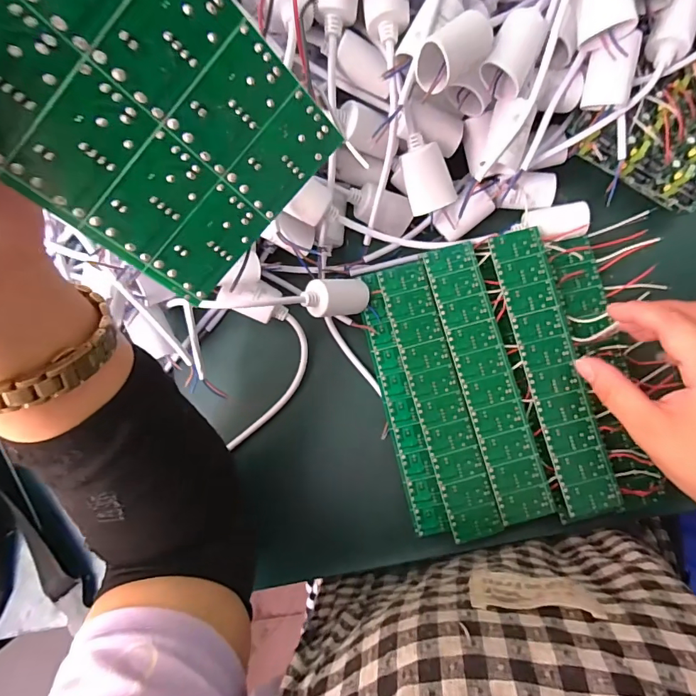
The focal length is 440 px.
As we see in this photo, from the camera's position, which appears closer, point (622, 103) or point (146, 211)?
point (146, 211)

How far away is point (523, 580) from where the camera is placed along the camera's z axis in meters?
0.235

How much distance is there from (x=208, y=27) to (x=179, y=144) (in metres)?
0.029

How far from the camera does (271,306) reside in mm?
337

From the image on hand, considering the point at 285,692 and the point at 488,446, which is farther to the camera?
the point at 488,446

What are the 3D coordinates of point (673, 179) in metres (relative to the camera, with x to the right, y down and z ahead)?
(0.238, -0.124, 0.320)

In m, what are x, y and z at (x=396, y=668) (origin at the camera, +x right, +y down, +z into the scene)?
(0.020, 0.134, 0.183)

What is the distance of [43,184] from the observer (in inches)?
4.47

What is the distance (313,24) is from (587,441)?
33.2 cm

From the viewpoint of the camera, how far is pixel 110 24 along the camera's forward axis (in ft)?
0.332

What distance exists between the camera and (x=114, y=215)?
0.404ft

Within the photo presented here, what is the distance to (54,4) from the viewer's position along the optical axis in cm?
9.6

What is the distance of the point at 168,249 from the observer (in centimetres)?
13.3

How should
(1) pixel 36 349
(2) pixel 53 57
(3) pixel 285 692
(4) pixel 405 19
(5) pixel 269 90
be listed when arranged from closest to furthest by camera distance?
(2) pixel 53 57
(5) pixel 269 90
(1) pixel 36 349
(3) pixel 285 692
(4) pixel 405 19

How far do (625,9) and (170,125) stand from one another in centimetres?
29.3

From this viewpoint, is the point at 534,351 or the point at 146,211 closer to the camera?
the point at 146,211

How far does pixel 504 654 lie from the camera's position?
18.2 centimetres

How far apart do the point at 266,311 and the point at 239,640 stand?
213 mm

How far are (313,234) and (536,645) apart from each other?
27.5 centimetres

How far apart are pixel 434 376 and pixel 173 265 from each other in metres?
0.223

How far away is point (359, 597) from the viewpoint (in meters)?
0.311

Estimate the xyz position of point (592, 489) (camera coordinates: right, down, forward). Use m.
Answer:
(0.167, 0.097, 0.298)

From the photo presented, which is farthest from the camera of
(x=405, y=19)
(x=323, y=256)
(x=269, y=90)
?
(x=323, y=256)
